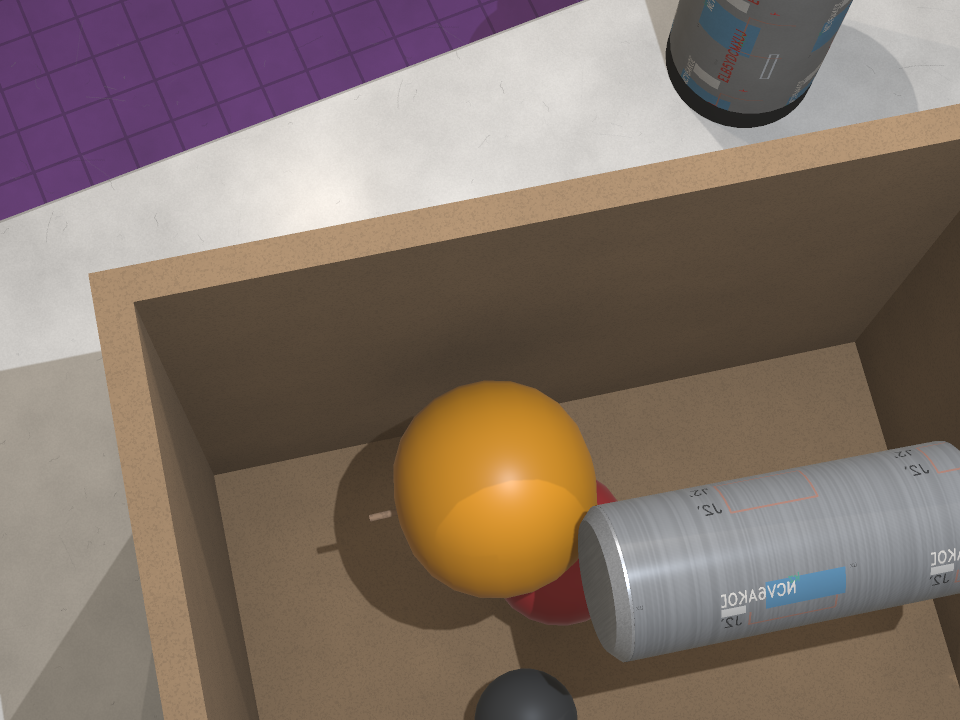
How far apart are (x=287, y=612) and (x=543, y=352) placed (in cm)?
15.3

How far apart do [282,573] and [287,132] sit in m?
0.197

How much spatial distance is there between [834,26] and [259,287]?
0.987ft

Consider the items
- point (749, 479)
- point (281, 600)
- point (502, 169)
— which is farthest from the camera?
point (502, 169)

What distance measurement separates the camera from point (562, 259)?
1.817 feet

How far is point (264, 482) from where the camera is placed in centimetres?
71.1

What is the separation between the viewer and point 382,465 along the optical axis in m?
0.715

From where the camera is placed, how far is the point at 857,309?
2.267 feet

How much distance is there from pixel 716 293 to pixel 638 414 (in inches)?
4.39

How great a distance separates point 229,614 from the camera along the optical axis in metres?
0.636

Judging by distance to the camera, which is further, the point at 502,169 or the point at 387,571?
the point at 502,169

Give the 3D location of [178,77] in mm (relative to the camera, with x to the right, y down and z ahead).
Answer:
(-251, -235, 1436)

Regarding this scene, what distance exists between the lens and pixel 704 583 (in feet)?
1.835

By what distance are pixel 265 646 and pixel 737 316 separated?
0.228 meters

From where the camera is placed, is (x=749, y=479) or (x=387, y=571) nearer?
(x=749, y=479)

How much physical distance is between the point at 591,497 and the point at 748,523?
2.40 inches

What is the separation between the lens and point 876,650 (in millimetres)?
701

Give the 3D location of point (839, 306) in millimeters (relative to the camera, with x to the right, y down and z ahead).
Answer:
(142, -21, 681)

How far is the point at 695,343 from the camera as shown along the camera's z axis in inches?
26.97

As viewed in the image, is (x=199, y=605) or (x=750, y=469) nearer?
(x=199, y=605)

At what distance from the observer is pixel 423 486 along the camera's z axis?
589 mm

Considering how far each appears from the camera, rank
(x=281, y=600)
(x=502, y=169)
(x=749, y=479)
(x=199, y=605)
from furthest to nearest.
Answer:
(x=502, y=169)
(x=281, y=600)
(x=749, y=479)
(x=199, y=605)

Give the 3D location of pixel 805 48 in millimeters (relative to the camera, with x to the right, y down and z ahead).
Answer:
(133, -127, 704)
